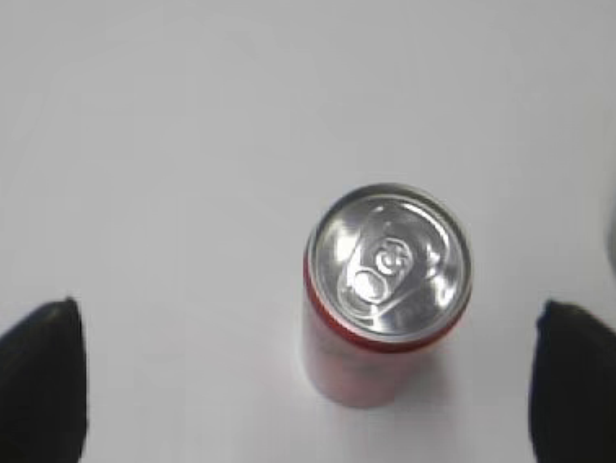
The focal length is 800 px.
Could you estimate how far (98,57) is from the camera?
1.537 ft

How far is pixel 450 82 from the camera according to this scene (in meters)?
0.456

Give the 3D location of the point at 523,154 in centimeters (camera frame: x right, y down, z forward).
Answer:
(11.8, -4.3, 43.8)

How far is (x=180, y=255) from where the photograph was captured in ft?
1.384

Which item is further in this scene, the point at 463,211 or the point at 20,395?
the point at 463,211

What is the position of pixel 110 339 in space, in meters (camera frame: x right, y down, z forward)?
(-0.099, 0.054, 0.407)

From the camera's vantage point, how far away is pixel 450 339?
40.3 cm

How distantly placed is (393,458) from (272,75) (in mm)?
218

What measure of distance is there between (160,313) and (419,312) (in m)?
0.188

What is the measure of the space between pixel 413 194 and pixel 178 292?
18.0cm

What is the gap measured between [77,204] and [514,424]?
0.249m

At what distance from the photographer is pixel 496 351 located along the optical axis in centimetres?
40.0

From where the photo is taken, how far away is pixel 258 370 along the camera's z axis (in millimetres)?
400

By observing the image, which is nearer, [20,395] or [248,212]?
[20,395]

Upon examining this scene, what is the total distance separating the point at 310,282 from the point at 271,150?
0.189 m

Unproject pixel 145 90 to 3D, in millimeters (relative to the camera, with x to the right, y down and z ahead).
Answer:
(-95, -82, 459)

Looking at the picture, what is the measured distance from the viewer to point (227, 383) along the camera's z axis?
0.398 m

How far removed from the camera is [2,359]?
99mm

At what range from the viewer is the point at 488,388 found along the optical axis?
395 mm

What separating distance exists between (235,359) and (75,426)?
0.287 meters
